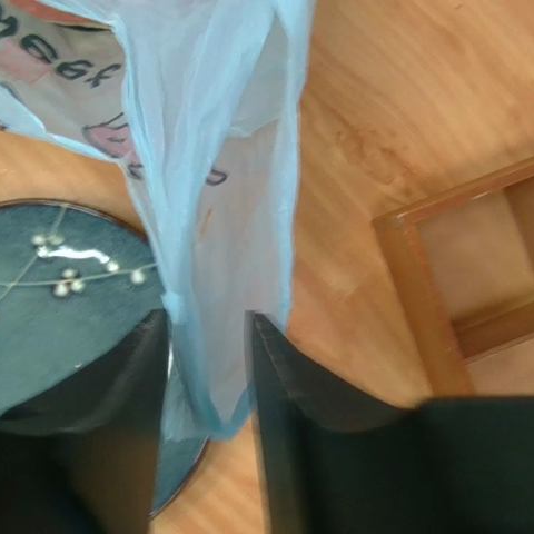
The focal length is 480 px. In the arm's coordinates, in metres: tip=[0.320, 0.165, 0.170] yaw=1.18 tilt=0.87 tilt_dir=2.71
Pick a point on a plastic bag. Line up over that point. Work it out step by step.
Plastic bag: pixel (164, 95)
Where the gripper would land: (203, 290)
Gap right in the image ≈ -0.014 m
Gap up in the image ≈ 0.070 m
Image right, in the arm's axes = (cos(yaw), sin(yaw)) = (cos(1.18), sin(1.18)) = (0.381, 0.925)
Image up, in the arm's axes = (-sin(yaw), cos(yaw)) = (-0.925, 0.381)
Move = gap right * image right + gap up * image up = -0.014 * (0.381, 0.925) + 0.070 * (-0.925, 0.381) = (-0.070, 0.014) m
New position = tip + move = (0.320, 0.165) + (-0.070, 0.014) = (0.250, 0.179) m
Length of the move = sqrt((-0.070)^2 + 0.014^2) = 0.071 m
Lined up already (within 0.02 m)? 0.071 >= 0.02, so no
